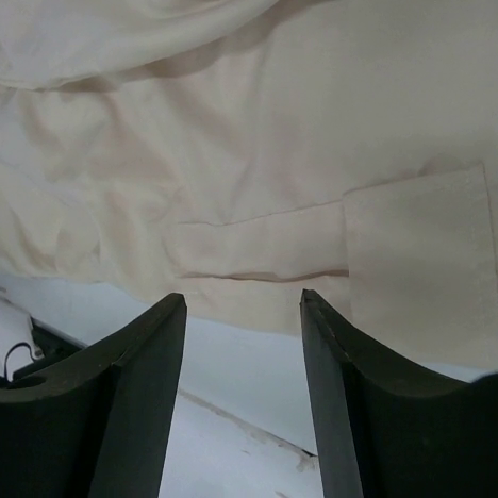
Exceeds 10 cm in width: the patch thigh pocket?
A. No
B. Yes
A
